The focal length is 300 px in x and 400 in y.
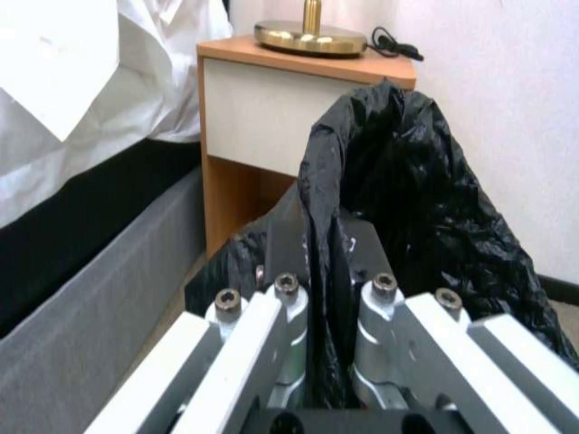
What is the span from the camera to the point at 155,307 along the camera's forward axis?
25.22 inches

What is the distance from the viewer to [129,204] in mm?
554

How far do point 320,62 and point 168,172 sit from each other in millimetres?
387

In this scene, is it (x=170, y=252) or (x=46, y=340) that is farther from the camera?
(x=170, y=252)

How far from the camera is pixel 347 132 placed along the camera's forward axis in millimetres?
153

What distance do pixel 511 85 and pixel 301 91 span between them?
47.5cm

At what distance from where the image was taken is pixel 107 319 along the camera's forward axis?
495 mm

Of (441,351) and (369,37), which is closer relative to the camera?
(441,351)

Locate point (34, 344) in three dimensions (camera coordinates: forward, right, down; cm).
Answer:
(38.0, -32.9, 12.5)

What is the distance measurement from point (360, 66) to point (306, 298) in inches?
18.13

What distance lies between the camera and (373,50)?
629mm

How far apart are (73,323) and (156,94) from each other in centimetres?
28.2

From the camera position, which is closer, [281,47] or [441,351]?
[441,351]

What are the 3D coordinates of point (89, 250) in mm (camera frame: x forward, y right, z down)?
(475, -321, 42)

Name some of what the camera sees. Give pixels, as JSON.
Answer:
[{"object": "black bag", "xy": [410, 181]}]

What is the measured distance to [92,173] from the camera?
454mm

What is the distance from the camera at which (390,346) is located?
0.088 metres

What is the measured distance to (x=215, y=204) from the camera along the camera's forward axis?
0.698 m
